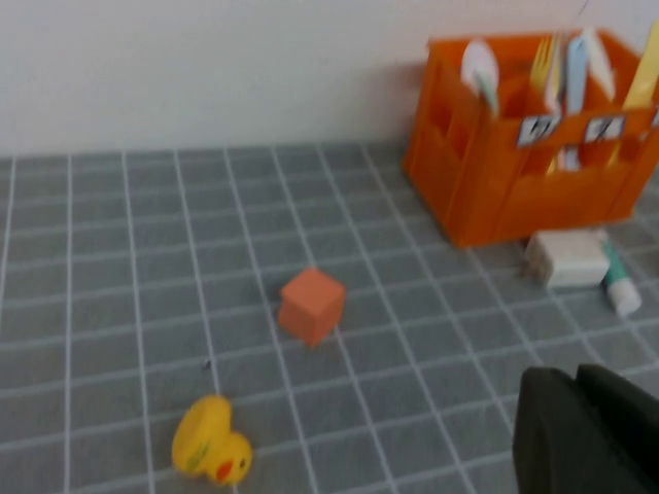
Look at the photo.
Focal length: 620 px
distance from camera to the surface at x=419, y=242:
58.4 centimeters.
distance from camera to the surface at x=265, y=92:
63.0 centimeters.
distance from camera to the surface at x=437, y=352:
49.2 centimeters.
